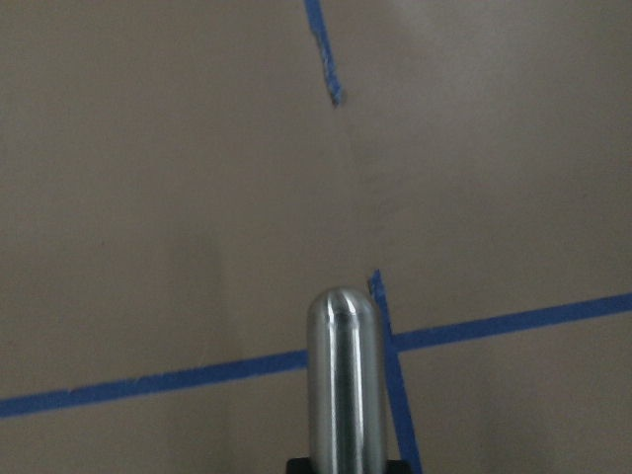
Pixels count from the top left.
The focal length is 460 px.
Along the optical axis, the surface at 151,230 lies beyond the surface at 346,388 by 12.0 cm.
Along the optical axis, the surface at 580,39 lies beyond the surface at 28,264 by 4.1 cm.
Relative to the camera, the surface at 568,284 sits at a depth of 25.9 cm.
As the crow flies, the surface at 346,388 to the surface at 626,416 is 19.4 cm.
